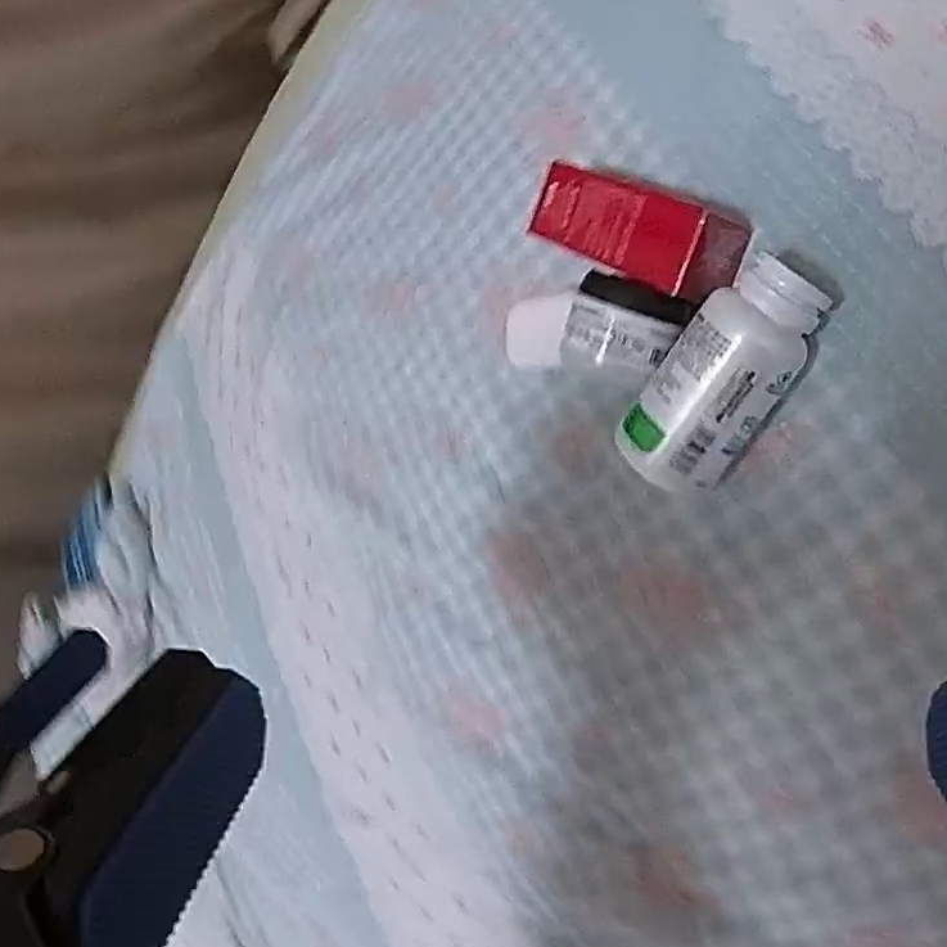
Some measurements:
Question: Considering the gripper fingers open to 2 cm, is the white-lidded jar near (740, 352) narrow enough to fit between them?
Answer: No

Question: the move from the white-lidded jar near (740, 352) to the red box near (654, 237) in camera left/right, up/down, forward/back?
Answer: Left: 3.1 cm / up: 5.3 cm / forward: 2.5 cm

